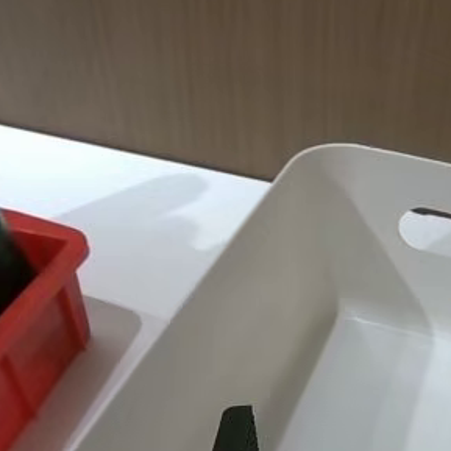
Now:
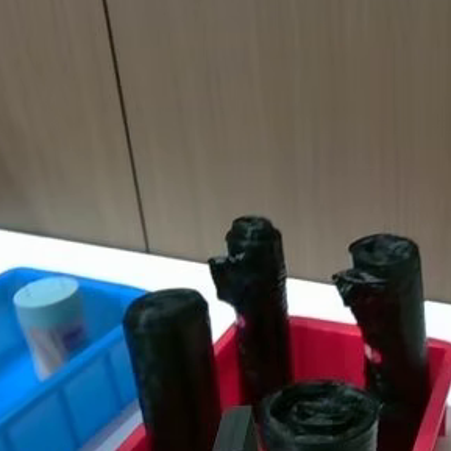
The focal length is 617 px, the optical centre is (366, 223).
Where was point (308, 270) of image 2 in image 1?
[3, 107]
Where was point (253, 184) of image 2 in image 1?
out of view
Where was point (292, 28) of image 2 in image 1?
out of view
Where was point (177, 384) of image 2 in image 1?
out of view
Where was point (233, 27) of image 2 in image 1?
out of view
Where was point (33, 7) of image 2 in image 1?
out of view
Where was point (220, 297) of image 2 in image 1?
out of view
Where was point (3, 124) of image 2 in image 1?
out of view
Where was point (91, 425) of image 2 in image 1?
out of view
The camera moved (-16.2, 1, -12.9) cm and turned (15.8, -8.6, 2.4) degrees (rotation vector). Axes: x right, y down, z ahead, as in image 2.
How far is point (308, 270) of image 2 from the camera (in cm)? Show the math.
Same point in image 1: (3, 107)
Lens distortion: small
Without the rotation = (3, 107) rotated by (-15.8, 8.6, -2.4) degrees = (121, 293)
Disparity in x = 121 - 308 = -187 px
Pixels from centre = 121 - 366 = -245 px
Depth = (focal length · move right - pixels from centre · move ahead) / disparity = (617 · (-16.2) - (-245) · (-12.9)) / (-187) = (-9995.4 - 3160.5) / (-187) = -13155.9 / (-187) = 70.4 cm
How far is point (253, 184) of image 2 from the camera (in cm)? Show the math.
Same point in image 1: out of view, so can't triangulate
Depth by eye ≈ 67.5 cm
